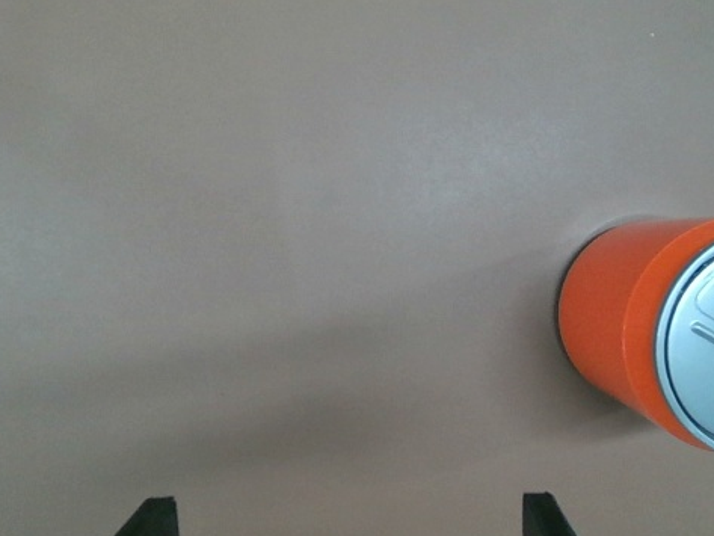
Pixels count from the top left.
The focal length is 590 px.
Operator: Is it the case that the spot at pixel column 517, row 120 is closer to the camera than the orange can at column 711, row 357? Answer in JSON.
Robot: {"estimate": false}
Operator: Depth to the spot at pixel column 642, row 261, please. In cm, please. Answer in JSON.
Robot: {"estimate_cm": 43.2}
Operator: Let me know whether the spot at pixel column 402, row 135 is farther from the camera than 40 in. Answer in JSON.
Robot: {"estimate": false}
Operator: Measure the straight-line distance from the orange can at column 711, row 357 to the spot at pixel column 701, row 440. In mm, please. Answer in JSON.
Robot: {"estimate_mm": 58}
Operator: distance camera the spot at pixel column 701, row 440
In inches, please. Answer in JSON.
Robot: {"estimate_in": 15.1}
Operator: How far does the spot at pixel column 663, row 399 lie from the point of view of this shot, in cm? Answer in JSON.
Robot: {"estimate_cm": 39.2}
